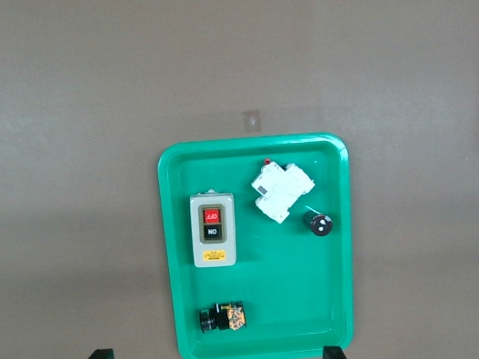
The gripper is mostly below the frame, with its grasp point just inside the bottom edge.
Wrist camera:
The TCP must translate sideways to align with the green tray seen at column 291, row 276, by 83 mm to the right.
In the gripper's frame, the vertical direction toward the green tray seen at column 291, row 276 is down.
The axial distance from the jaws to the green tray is 370 mm.
